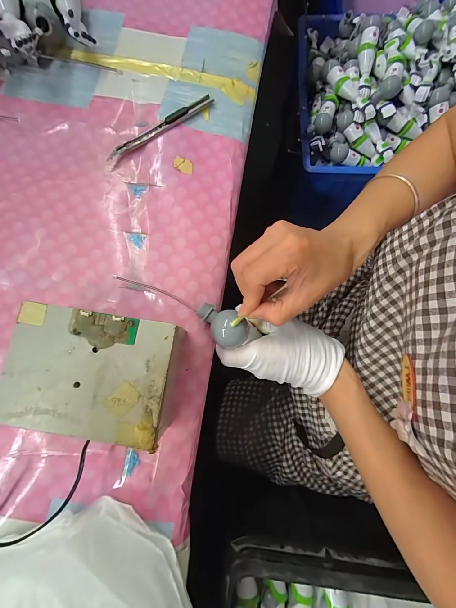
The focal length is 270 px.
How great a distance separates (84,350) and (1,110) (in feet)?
1.029

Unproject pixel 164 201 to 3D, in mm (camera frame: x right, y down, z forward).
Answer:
(-67, -108, 280)

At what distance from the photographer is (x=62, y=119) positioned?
295mm

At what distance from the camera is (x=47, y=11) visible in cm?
28.6

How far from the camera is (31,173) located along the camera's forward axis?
0.284 metres

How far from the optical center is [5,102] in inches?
11.77

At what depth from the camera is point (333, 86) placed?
0.554 metres

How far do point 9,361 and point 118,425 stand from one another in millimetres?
96

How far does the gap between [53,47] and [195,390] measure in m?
0.429

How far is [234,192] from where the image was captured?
0.976 feet

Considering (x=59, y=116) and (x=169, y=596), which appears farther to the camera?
(x=59, y=116)

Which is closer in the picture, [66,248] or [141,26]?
[66,248]

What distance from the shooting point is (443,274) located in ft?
0.582

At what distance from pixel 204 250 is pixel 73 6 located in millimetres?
328

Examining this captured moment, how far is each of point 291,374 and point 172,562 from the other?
19.0 cm

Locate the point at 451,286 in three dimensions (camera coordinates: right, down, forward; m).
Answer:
(0.141, -0.011, 0.172)

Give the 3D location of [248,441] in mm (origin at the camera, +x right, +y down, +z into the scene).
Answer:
(33, 225, 443)

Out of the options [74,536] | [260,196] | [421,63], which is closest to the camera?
[74,536]

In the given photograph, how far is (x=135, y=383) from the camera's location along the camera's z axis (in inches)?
7.86

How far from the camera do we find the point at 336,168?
55.5cm

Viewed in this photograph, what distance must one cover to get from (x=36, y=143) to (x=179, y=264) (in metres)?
0.215

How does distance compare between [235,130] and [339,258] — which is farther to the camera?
[235,130]

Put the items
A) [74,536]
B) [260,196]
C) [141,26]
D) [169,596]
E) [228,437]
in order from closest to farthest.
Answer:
[74,536], [169,596], [141,26], [228,437], [260,196]
